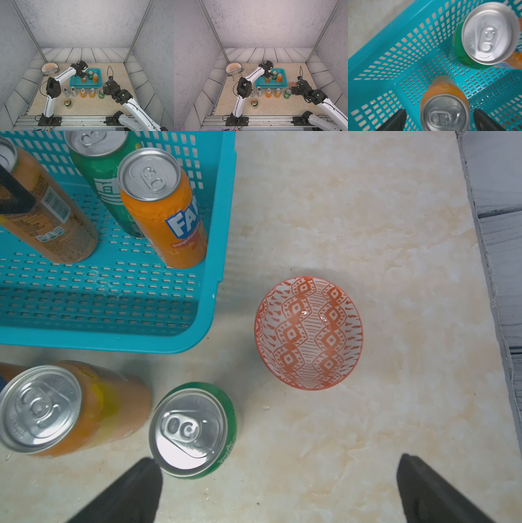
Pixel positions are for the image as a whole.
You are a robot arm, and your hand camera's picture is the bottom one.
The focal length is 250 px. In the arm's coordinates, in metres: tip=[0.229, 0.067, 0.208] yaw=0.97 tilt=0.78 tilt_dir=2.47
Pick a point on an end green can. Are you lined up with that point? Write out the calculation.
End green can: pixel (193, 429)
Going straight down, the gripper lands at: (268, 424)
Error right in the picture ~ -0.056 m
Error up in the picture ~ 0.003 m
Picture right, in the arm's axes = (cos(yaw), sin(yaw)) = (cos(0.97), sin(0.97)) = (0.565, 0.825)
Picture up, in the arm's axes = (-sin(yaw), cos(yaw)) = (-0.825, 0.565)
Move = error right * picture right + error up * picture up = -0.056 * (0.565, 0.825) + 0.003 * (-0.825, 0.565) = (-0.034, -0.045) m
New position = tip + move = (0.229, 0.067) + (-0.034, -0.045) = (0.195, 0.022) m
Distance to move = sqrt((-0.034)**2 + (-0.045)**2) = 0.056 m
Lined up (within 0.02 m)? 0.056 >= 0.02, so no
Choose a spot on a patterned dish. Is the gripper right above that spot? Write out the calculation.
Patterned dish: pixel (309, 332)
Going straight down, the gripper lands at: (268, 424)
Error right in the picture ~ 0.047 m
Error up in the picture ~ 0.098 m
Picture right, in the arm's axes = (cos(yaw), sin(yaw)) = (cos(0.97), sin(0.97)) = (0.565, 0.825)
Picture up, in the arm's axes = (-sin(yaw), cos(yaw)) = (-0.825, 0.565)
Move = error right * picture right + error up * picture up = 0.047 * (0.565, 0.825) + 0.098 * (-0.825, 0.565) = (-0.054, 0.094) m
New position = tip + move = (0.229, 0.067) + (-0.054, 0.094) = (0.175, 0.161) m
Distance to move = sqrt((-0.054)**2 + 0.094**2) = 0.108 m
Lined up (within 0.02 m)? 0.108 >= 0.02, so no
